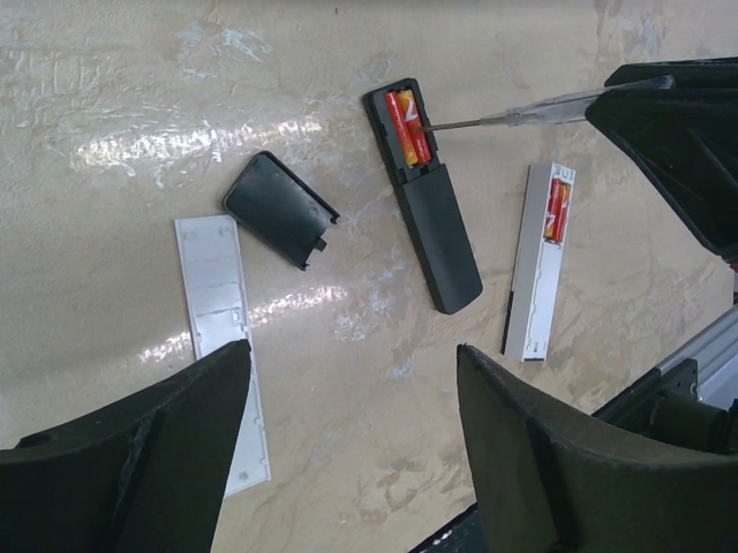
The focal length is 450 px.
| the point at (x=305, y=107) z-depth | 24.1 centimeters |
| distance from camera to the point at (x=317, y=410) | 26.9 centimeters |
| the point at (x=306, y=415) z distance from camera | 26.5 centimeters |
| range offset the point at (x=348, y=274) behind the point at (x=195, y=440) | 16.7 centimeters |
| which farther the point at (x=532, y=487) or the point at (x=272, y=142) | The point at (x=272, y=142) |
